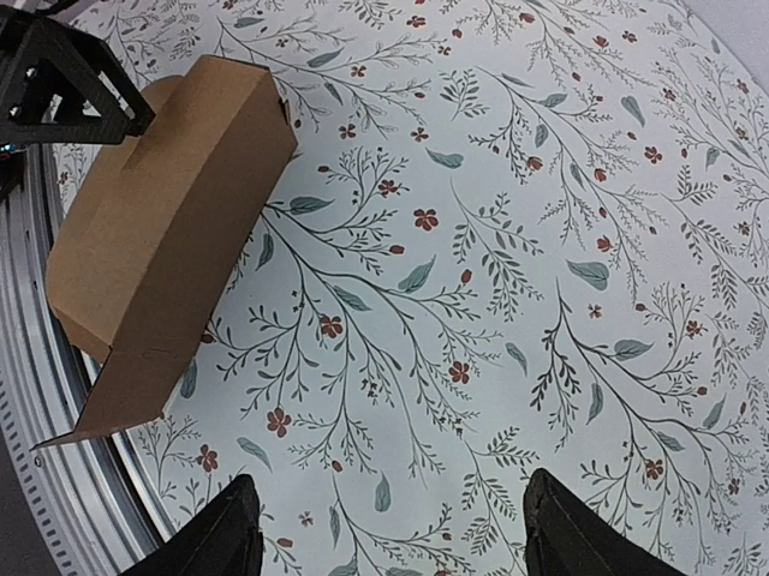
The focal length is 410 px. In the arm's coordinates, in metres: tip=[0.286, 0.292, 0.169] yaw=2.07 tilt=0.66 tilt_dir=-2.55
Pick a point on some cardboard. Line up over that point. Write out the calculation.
Cardboard: at (161, 219)
Going straight down, the gripper lands at: (409, 425)
Error right in the image: about -0.119 m
Error up in the image: about 0.107 m
Image right, in the arm's axes = (cos(yaw), sin(yaw)) = (cos(2.07), sin(2.07)) = (-0.479, 0.878)
Image up, in the arm's axes = (-sin(yaw), cos(yaw)) = (-0.878, -0.479)
Move = error right * image right + error up * image up = -0.119 * (-0.479, 0.878) + 0.107 * (-0.878, -0.479) = (-0.037, -0.156) m
New position = tip + move = (0.286, 0.292) + (-0.037, -0.156) = (0.249, 0.136) m
Distance to move = sqrt((-0.037)^2 + (-0.156)^2) = 0.160 m
Lined up to begin with (within 0.02 m)? 0.160 >= 0.02, so no
